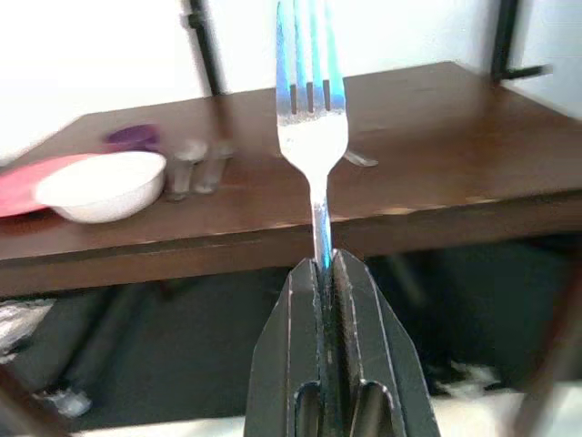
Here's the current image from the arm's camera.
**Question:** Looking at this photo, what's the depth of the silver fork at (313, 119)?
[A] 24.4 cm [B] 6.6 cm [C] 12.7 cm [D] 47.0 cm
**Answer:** C

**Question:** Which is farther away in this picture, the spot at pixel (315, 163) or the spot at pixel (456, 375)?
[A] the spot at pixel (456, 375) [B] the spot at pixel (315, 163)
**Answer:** A

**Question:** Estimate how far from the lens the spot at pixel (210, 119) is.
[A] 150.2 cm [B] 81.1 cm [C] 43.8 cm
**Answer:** B

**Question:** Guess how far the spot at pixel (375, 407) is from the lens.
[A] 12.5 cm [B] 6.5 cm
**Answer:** B

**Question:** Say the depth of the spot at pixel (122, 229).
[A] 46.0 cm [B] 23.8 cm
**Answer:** A

